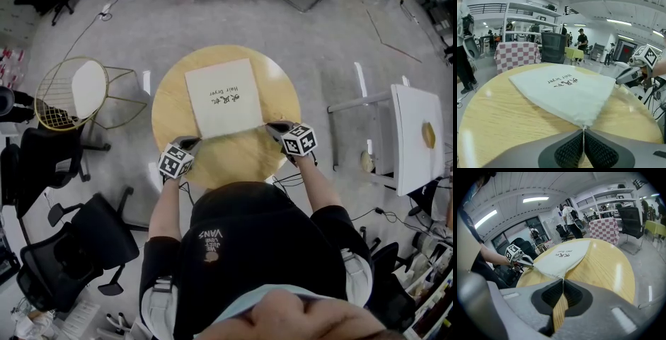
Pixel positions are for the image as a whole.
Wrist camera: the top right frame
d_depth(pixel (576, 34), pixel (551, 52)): 4.09 m
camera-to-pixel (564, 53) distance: 1.61 m
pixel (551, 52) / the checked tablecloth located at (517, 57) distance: 0.67 m
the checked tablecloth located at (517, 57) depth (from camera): 1.20 m
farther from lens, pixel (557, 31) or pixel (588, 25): pixel (588, 25)
